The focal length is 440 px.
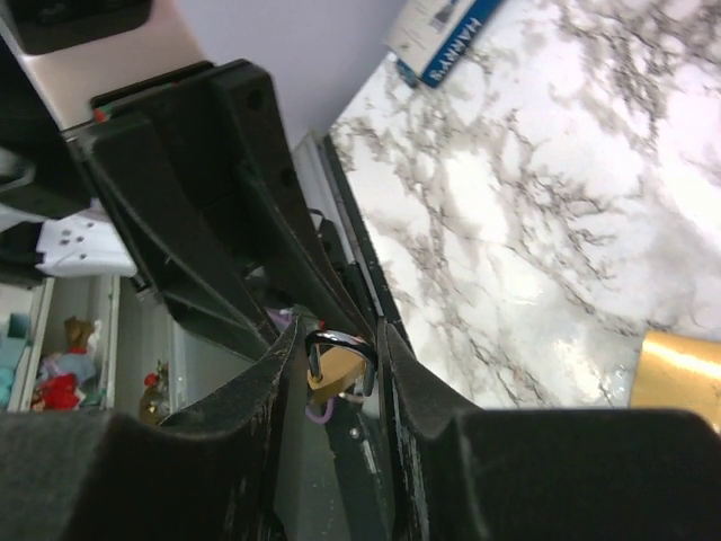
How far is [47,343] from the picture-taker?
2128 millimetres

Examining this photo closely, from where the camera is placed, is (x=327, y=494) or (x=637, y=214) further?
(x=327, y=494)

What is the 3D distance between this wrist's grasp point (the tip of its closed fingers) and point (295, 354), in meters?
0.039

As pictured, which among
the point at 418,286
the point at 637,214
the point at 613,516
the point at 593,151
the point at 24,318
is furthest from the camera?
the point at 24,318

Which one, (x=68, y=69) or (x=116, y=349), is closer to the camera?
(x=68, y=69)

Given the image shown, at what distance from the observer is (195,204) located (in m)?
0.183

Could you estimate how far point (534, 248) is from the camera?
0.389m

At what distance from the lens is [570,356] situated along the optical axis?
0.346 meters

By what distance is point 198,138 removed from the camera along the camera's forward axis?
0.559ft

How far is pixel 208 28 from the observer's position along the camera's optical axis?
22.17 inches

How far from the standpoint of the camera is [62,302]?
7.843 ft

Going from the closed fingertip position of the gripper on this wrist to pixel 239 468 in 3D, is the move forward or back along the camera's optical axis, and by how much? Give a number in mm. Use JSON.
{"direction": "back", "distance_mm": 95}

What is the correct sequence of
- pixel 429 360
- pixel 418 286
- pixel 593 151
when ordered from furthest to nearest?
pixel 418 286 > pixel 429 360 > pixel 593 151

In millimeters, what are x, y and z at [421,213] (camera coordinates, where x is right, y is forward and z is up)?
(66, 502, 67)

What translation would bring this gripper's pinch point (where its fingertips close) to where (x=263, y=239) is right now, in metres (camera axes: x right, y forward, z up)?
(-0.041, 0.058, 0.035)

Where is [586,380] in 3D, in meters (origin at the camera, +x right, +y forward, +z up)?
(0.169, 0.333, -0.081)

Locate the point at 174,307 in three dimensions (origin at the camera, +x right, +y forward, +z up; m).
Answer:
(-0.086, 0.199, -0.015)

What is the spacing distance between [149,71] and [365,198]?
43.1 cm

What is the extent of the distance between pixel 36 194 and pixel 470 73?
0.432 m

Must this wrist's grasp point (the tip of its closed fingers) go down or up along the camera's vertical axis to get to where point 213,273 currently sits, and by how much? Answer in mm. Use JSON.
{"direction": "up", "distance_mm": 19}

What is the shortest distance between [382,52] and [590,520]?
2.297ft

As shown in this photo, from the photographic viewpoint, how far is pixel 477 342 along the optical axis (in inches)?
16.20

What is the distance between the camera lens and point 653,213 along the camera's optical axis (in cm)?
32.4

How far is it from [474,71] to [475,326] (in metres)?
0.284

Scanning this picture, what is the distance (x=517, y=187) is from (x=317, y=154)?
375 mm

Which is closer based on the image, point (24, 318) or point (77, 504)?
point (77, 504)

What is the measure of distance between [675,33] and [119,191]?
1.346ft
